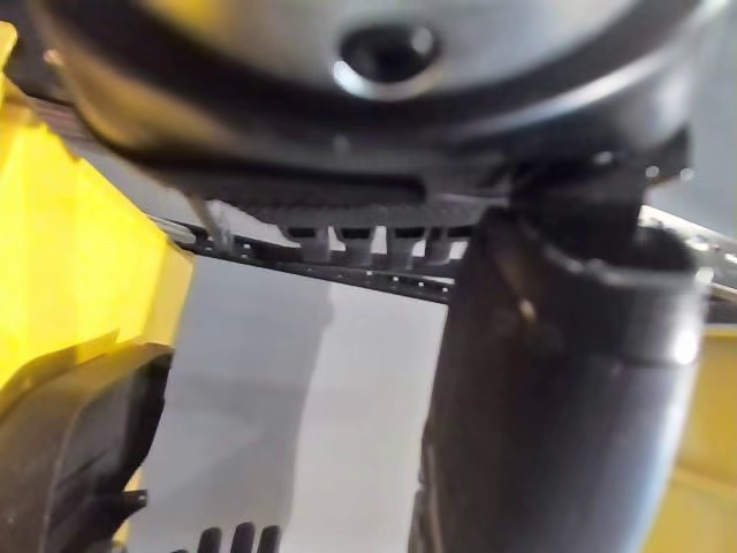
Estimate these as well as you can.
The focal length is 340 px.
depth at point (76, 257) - 8.7 inches.
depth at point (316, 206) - 2.5 inches.
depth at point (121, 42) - 1.5 inches.
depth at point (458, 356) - 2.4 inches.
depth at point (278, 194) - 2.3 inches.
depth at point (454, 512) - 2.5 inches.
